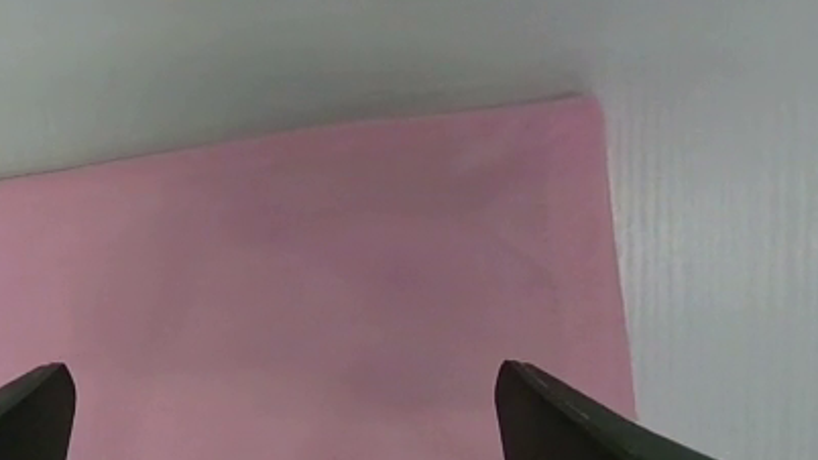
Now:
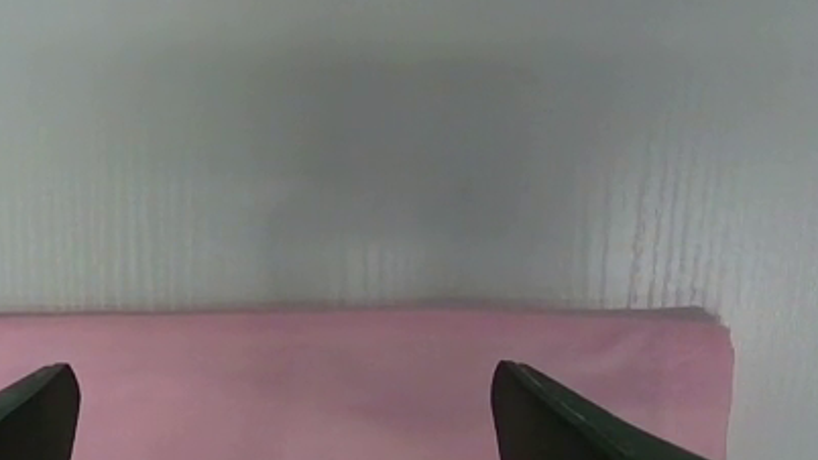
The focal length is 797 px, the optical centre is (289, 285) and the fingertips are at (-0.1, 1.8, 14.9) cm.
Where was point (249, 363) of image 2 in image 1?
[164, 203]
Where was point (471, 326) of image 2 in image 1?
[371, 134]
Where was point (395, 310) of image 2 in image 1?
[302, 129]
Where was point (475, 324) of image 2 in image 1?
[374, 132]
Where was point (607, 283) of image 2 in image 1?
[488, 75]
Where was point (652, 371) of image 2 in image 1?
[533, 148]
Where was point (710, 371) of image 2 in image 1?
[584, 138]
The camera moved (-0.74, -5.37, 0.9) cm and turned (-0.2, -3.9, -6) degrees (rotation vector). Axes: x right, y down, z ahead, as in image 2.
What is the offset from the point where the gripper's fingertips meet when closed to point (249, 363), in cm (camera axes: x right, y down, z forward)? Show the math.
Match in image 1: (164, 203)
Lens distortion: small
Corrected for the turn = (164, 203) rotated by (0.2, 3.9, 6) degrees = (228, 191)
Disparity in y = 191 - 363 = -172 px
Pixels from centre = 191 - 285 = -94 px
Depth = (focal length × move down - pixels from centre × move ahead) / disparity = (797 × (-5.37) - (-94) × 0.9) / (-172) = (-4279.89 - (-84.6)) / (-172) = -4195.29 / (-172) = 24.4 cm
Right of the camera = (x - centre x) × depth / focal length = (249 - 289) × 24.4 / 797 = -1.2 cm
Down from the camera = (y - centre y) × depth / focal length = (363 - 285) × 24.4 / 797 = 2.4 cm
From the fingertips = (right, down, depth) - fingertips = (-1.2, 2.4, 24.4) - (-0.1, 1.8, 14.9) = (-1.1, 0.6, 9.5) cm
Between the fingers? no
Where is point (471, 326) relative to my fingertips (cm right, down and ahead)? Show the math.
Match in image 1: (371, 134)
Lens distortion: small
Corrected for the turn = (371, 134) rotated by (0.2, 3.9, 6) degrees = (442, 142)
Disparity in y = 142 - 326 = -184 px
Pixels from centre = 142 - 285 = -143 px
Depth = (focal length × move down - pixels from centre × move ahead) / disparity = (797 × (-5.37) - (-143) × 0.9) / (-184) = (-4279.89 - (-128.7)) / (-184) = -4151.19 / (-184) = 22.6 cm
Right of the camera = (x - centre x) × depth / focal length = (471 - 289) × 22.6 / 797 = 5.2 cm
Down from the camera = (y - centre y) × depth / focal length = (326 - 285) × 22.6 / 797 = 1.2 cm
From the fingertips = (right, down, depth) - fingertips = (5.2, 1.2, 22.6) - (-0.1, 1.8, 14.9) = (5.3, -0.6, 7.7) cm
Between the fingers? no
